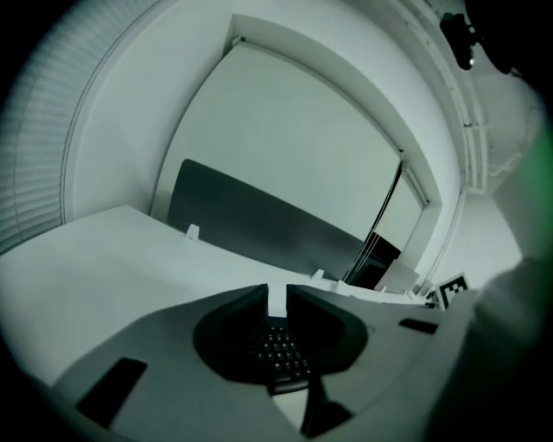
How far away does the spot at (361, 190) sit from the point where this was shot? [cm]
Around 67.9 cm
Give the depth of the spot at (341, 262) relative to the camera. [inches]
Around 21.6 in
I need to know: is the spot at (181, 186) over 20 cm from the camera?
Yes
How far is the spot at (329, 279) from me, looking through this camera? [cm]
Around 57.0 cm
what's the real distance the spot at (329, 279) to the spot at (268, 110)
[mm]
Around 837 mm
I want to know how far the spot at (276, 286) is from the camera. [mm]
Around 403 mm
